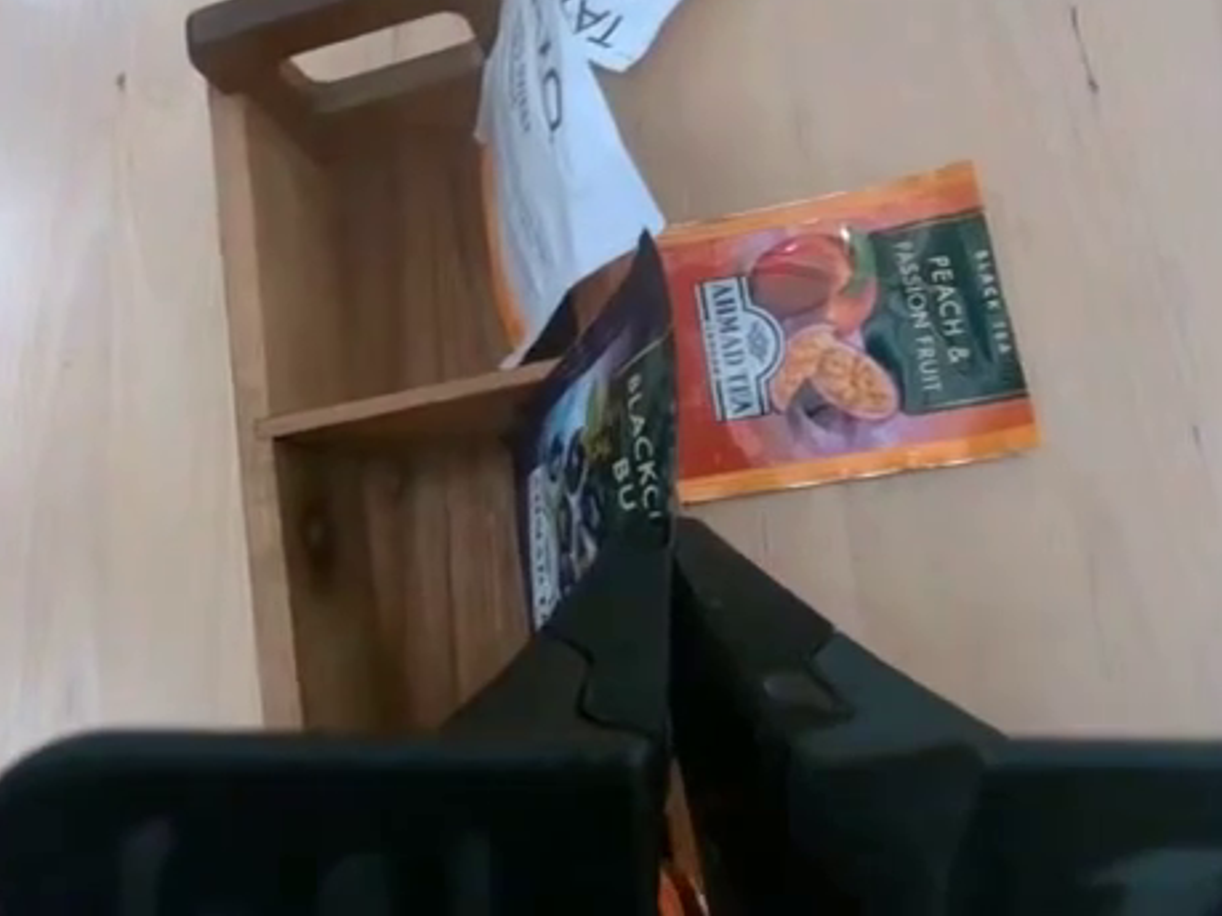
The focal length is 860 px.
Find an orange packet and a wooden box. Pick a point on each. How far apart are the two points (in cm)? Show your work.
Orange packet: pixel (853, 334), depth: about 19.0 cm
Wooden box: pixel (320, 438), depth: about 17.2 cm
Gap across the image: about 11.5 cm
Depth gap = 19.0 - 17.2 = 1.8 cm
Total distance = sqrt(gap across the image^2 + depth gap^2) = sqrt(11.5^2 + 1.8^2) = 11.6 cm
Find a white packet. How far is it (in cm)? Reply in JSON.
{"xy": [560, 145], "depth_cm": 13.6}
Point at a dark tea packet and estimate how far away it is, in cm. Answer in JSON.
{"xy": [597, 477], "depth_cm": 13.2}
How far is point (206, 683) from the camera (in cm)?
21.3
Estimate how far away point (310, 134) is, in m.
0.20
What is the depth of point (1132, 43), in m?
0.19
